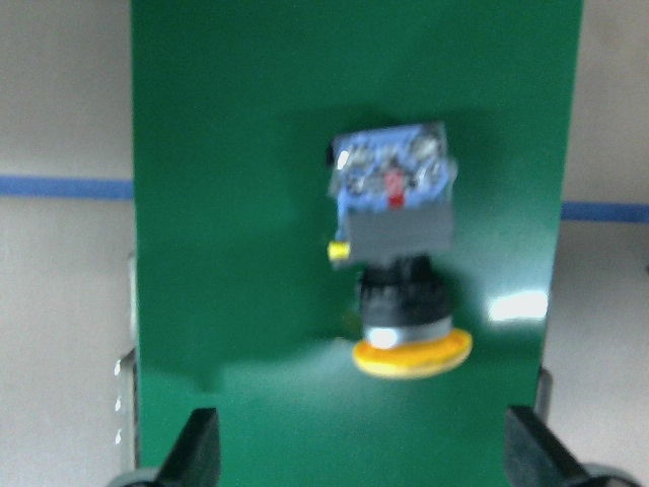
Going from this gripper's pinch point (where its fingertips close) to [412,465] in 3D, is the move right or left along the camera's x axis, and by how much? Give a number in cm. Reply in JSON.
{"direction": "right", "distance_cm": 2.0}

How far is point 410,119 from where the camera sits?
16.0 cm

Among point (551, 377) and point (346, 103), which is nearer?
point (346, 103)

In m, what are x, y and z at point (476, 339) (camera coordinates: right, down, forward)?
(0.054, 0.036, 0.174)

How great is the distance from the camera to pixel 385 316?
158 mm

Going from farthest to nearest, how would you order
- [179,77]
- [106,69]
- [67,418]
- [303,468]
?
[67,418] > [106,69] > [303,468] > [179,77]

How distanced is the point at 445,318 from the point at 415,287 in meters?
0.017

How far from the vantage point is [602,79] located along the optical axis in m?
0.235

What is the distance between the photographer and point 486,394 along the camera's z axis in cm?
17.7

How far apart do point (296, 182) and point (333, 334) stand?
57mm

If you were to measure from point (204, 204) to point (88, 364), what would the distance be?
0.449 ft

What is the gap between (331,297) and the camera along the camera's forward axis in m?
0.169

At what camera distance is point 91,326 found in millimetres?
239

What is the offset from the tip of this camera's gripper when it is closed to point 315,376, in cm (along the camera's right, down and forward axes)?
(-1.7, -0.9, 1.3)

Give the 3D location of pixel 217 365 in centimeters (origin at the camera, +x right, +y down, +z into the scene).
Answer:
(-4.1, 4.5, 17.1)

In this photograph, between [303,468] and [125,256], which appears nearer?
[303,468]

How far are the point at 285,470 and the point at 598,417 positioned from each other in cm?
18.8

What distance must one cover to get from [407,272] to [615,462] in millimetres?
210

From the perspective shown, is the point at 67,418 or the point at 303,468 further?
the point at 67,418

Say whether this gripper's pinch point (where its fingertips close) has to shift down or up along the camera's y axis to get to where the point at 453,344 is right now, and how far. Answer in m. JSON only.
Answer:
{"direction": "up", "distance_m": 0.023}

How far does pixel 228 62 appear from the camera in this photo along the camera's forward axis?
155mm

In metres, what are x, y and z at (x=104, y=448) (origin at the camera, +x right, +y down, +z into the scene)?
(-0.119, 0.110, 0.249)

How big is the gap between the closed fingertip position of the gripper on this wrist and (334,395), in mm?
18

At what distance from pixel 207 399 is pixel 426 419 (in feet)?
0.271

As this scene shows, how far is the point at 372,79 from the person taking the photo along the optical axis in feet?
0.518

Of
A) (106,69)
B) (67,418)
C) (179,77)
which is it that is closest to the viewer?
(179,77)

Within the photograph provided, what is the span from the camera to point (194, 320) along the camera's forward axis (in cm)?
16.8
